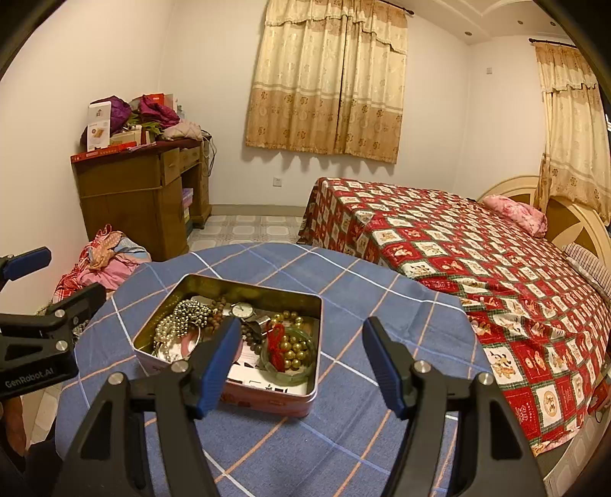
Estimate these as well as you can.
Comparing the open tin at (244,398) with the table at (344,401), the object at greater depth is the table.
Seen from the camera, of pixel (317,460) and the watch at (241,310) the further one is the watch at (241,310).
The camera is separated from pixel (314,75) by 1.65 meters.
